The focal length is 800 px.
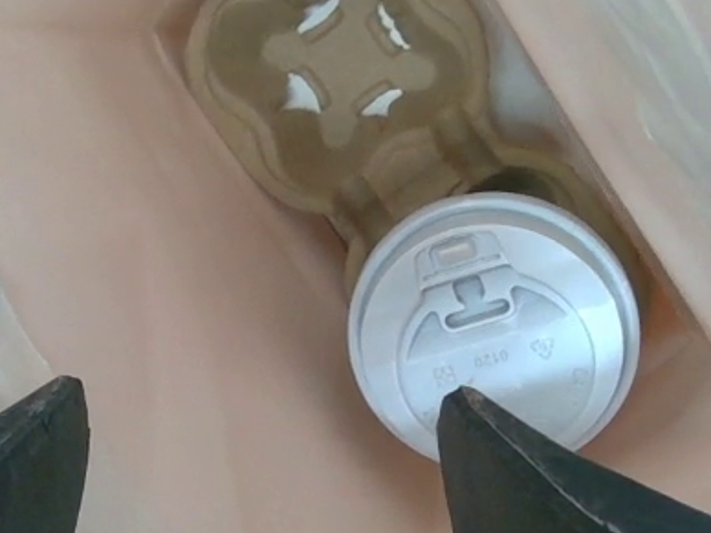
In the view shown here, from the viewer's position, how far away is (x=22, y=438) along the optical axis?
0.107 meters

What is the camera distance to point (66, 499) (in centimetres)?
12.9

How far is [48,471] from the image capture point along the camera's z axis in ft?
0.385

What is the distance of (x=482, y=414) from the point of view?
126mm

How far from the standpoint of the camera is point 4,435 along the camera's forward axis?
107 millimetres
